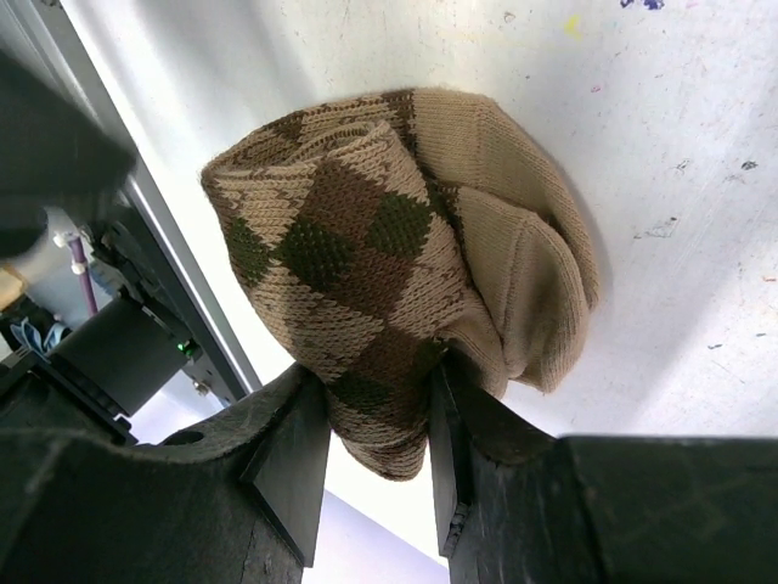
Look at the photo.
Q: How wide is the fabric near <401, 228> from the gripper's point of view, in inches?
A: About 3 inches, judging by the image.
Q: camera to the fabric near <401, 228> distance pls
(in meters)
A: I'd estimate 0.09 meters.
